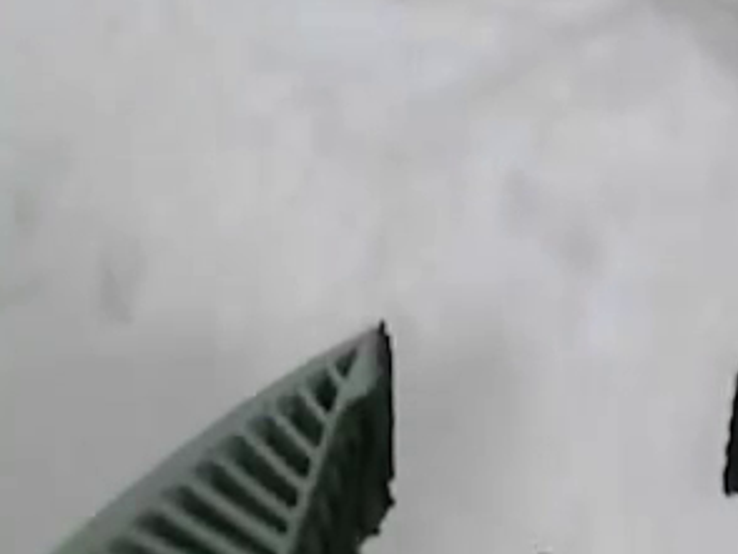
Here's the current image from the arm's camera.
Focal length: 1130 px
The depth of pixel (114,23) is 220 mm.
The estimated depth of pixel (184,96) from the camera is 210 mm.
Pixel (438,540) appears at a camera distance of 174 mm.
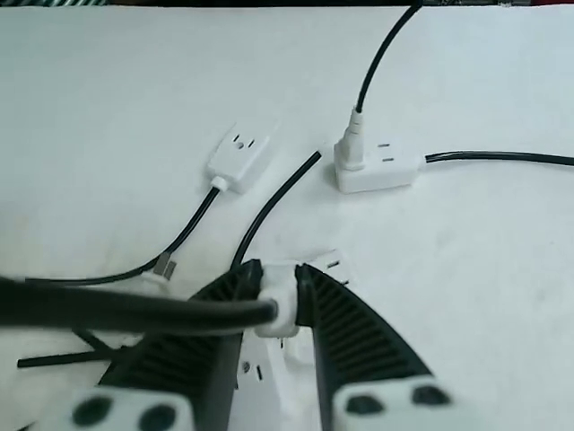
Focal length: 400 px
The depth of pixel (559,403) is 192 mm.
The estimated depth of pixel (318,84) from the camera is 324 mm.
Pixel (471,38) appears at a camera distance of 338 mm.
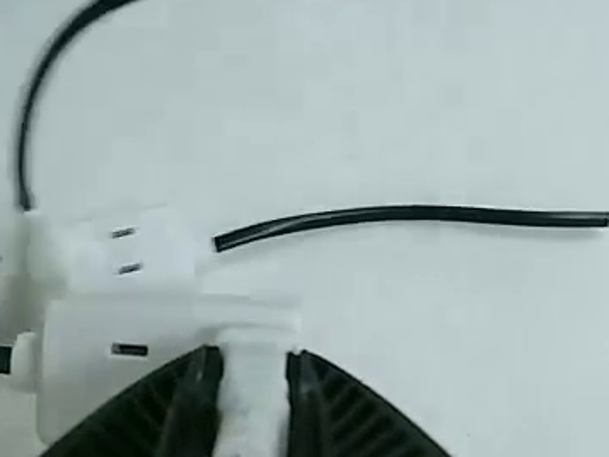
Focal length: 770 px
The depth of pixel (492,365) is 238 mm.
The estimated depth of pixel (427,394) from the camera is 232 mm.
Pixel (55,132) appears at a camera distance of 272 mm.
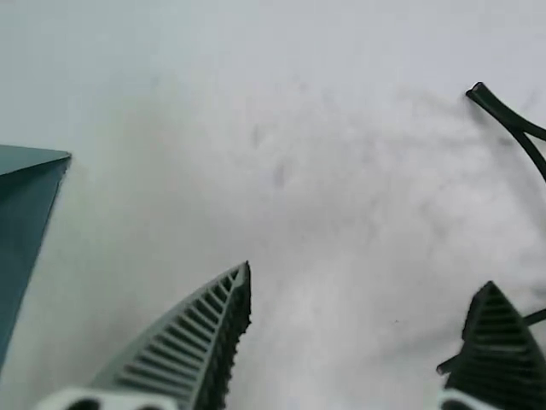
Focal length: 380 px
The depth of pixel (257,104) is 206 mm.
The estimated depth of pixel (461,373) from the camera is 87 mm.
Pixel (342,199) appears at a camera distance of 186 mm.
